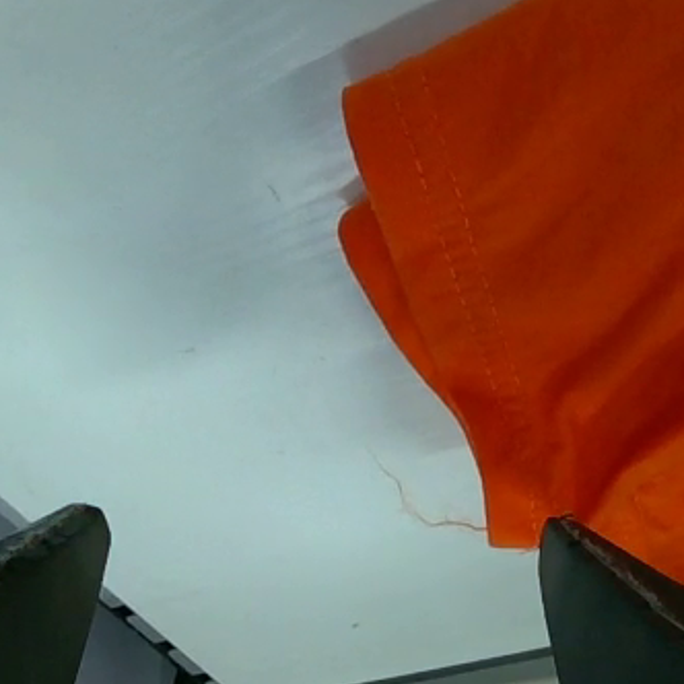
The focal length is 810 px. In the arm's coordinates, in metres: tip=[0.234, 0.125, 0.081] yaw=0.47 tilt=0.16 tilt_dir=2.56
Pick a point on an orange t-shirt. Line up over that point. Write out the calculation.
Orange t-shirt: at (676, 231)
Going straight down, the gripper lands at: (350, 312)
Offset right in the picture ≈ 0.071 m
Offset up in the picture ≈ 0.030 m
Picture right, in the arm's axes = (cos(yaw), sin(yaw)) = (cos(0.47), sin(0.47)) = (0.892, 0.453)
Picture up, in the arm's axes = (-sin(yaw), cos(yaw)) = (-0.453, 0.892)
Move = offset right × picture right + offset up × picture up = 0.071 × (0.892, 0.453) + 0.030 × (-0.453, 0.892) = (0.050, 0.059) m
Target = tip + move = (0.234, 0.125) + (0.050, 0.059) = (0.284, 0.184) m
Length of the move = √(0.050² + 0.059²) = 0.077 m
Lined up before the move (within 0.02 m)? 0.077 ≥ 0.02, so no
